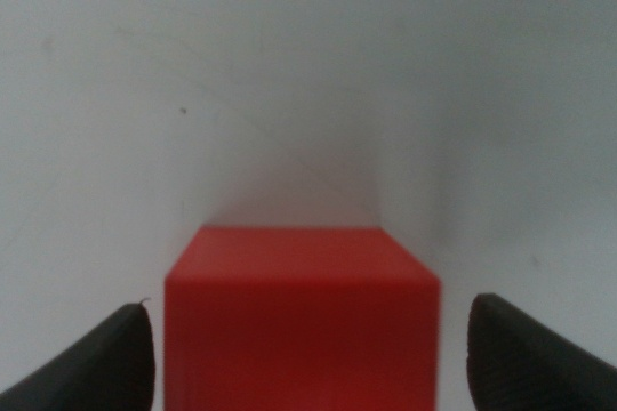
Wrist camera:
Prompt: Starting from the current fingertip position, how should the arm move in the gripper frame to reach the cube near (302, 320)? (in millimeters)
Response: 2 left, 13 up, 11 back

